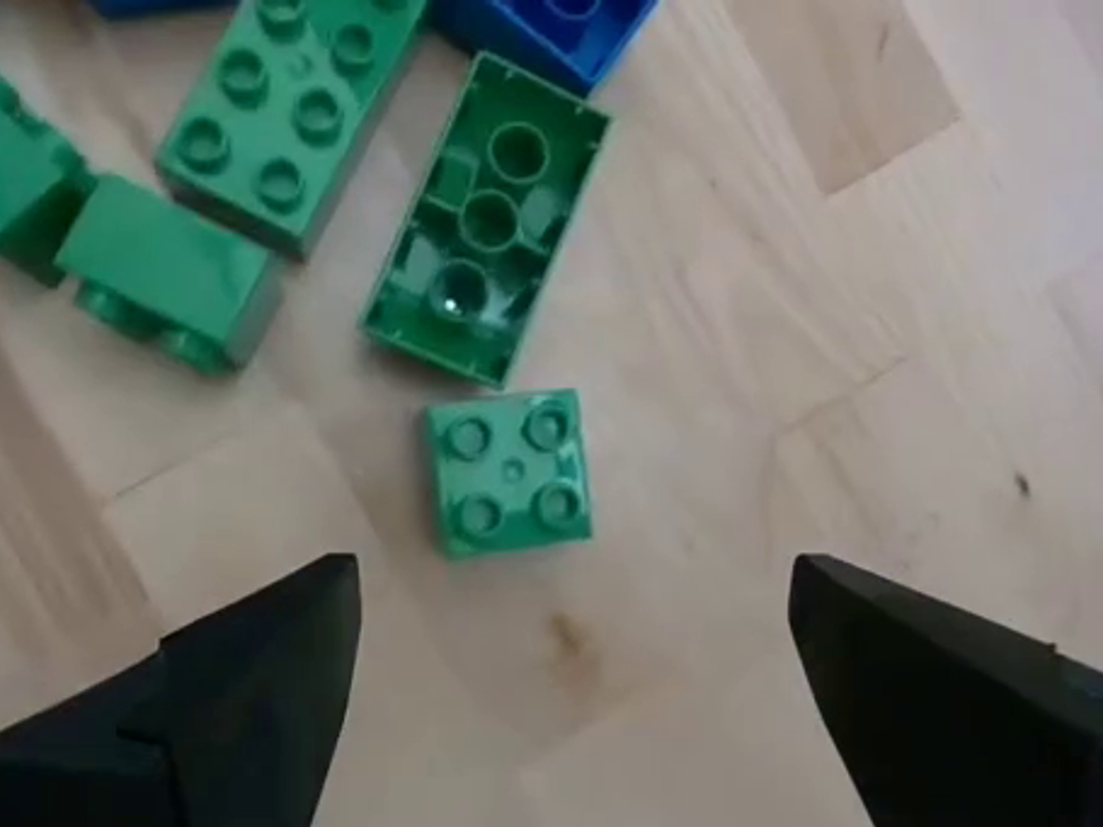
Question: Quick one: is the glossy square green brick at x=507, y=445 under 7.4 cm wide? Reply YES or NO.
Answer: YES

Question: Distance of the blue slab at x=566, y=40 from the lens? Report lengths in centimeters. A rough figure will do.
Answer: roughly 17 cm

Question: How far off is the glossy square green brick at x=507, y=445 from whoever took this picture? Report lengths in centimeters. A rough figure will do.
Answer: roughly 16 cm

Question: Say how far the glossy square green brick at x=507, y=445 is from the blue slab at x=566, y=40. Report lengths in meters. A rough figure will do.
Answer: roughly 0.09 m

